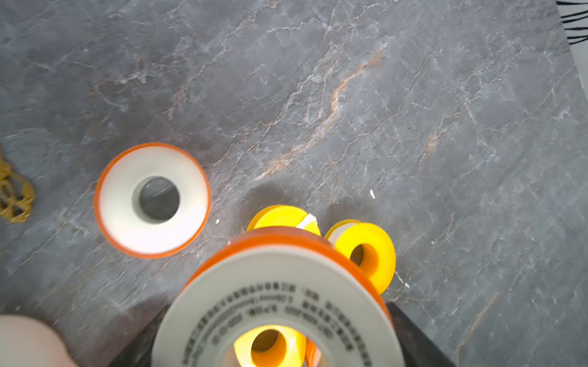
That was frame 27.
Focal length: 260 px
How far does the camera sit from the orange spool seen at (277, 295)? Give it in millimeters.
Maybe 77mm.
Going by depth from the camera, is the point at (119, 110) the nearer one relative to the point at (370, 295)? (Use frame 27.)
nope
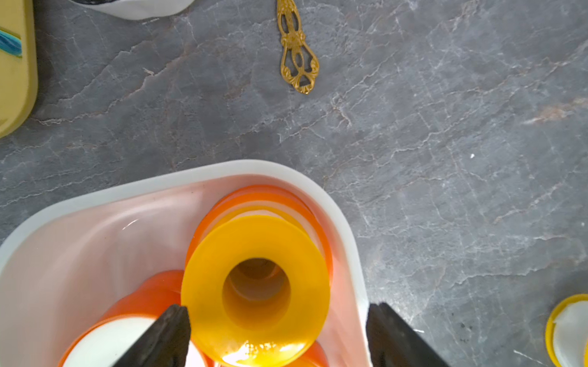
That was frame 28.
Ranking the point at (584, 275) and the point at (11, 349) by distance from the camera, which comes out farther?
The point at (584, 275).
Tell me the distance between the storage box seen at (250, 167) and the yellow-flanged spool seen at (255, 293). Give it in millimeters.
52mm or so.
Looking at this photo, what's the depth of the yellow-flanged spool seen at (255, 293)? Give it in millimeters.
Around 118mm.
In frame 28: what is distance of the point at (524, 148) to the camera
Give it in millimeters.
The camera is 198mm from the point at (524, 148).
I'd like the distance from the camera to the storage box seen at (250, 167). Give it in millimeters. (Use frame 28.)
Close to 112mm.
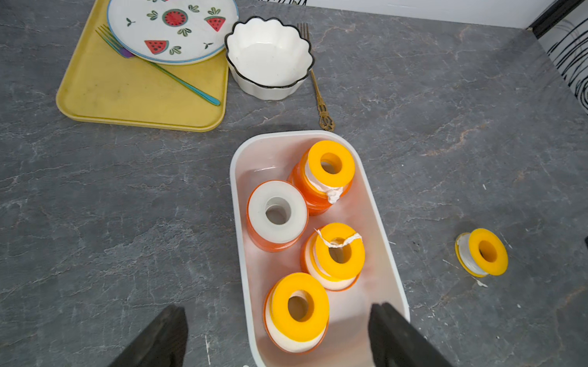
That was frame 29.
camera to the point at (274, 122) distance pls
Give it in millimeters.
The depth is 405mm.
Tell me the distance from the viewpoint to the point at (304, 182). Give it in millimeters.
It's about 314mm away.
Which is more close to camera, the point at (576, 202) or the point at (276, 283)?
Closer: the point at (276, 283)
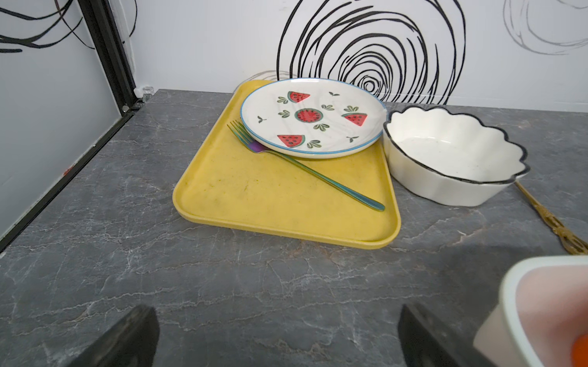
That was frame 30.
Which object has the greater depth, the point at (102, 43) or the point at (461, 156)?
The point at (102, 43) is the more distant one.
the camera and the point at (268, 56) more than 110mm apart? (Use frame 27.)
yep
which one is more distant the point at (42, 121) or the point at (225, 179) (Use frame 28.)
The point at (42, 121), by depth.
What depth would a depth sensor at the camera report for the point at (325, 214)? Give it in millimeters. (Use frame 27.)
It's 238mm away.
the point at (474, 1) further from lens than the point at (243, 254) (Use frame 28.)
yep
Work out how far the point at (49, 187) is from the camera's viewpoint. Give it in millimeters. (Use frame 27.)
Depth: 170mm.
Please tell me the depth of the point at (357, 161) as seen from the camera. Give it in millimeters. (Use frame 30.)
The camera is 325mm from the point at (357, 161).
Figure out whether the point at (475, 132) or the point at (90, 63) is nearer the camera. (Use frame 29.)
The point at (90, 63) sits closer.
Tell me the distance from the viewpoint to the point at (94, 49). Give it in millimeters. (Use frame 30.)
About 391mm from the camera.
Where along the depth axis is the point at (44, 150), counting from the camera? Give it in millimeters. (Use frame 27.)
The point at (44, 150) sits about 169mm away.
